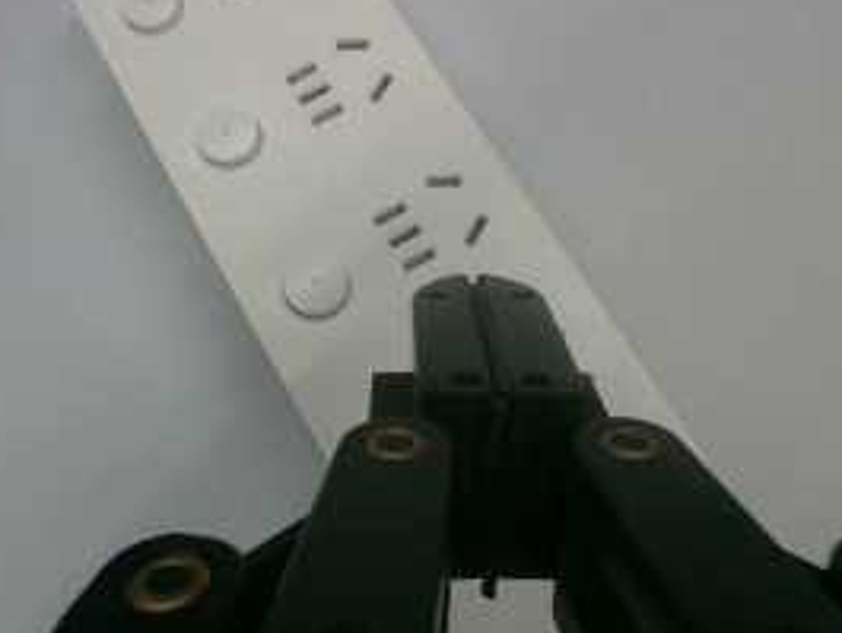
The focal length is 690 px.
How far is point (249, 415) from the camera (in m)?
0.177
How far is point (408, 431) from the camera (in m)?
0.080
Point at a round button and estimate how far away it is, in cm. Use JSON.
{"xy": [316, 284], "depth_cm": 15.0}
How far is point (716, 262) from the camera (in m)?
0.185
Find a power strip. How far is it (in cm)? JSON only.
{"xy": [354, 198], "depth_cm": 15.7}
